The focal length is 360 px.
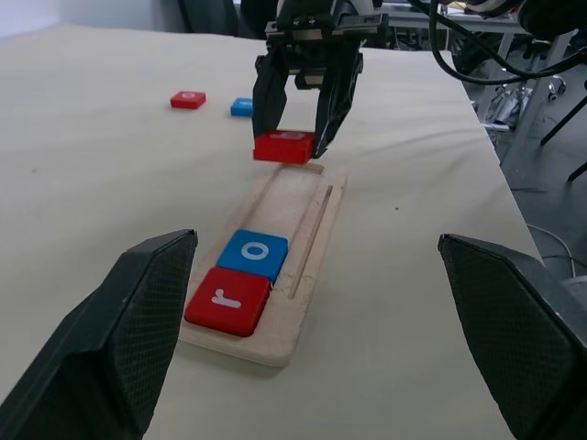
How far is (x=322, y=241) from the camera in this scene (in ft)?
0.75

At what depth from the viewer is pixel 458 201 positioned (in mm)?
285

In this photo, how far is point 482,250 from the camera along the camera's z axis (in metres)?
0.08

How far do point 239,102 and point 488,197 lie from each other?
0.854 feet

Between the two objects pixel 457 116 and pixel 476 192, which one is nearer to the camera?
pixel 476 192

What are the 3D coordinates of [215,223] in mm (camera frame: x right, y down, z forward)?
(-53, 1, 243)

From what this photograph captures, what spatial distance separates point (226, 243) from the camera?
0.723ft

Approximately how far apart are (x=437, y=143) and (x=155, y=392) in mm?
359

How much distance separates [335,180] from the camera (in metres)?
0.29

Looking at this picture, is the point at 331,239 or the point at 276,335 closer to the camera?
the point at 276,335

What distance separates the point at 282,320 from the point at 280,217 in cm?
9.0

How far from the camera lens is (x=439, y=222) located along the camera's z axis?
0.856 feet

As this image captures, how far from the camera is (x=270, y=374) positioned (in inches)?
6.19

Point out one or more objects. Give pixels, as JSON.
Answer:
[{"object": "blue tile", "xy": [242, 107]}]

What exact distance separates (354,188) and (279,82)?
0.329 ft

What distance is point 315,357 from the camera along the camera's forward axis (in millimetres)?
166

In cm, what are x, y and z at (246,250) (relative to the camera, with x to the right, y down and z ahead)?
(-2.8, 1.7, 20.6)
